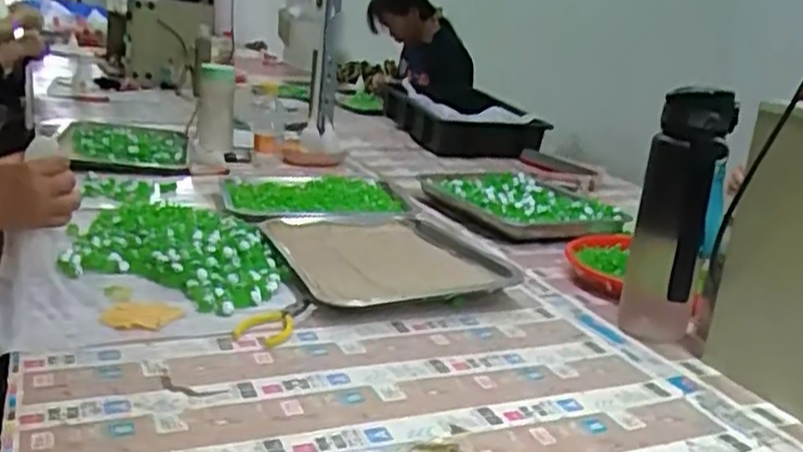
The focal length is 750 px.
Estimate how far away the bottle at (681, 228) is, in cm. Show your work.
Endpoints: (704, 87), (654, 341)
Physical size ~ 29.1 cm
Size in pixels = sqrt((704 - 654)**2 + (341 - 87)**2) = 259 px
Distance from the camera = focal length * physical size / size in pixels = 750 * 29.1 / 259 = 84.3 cm
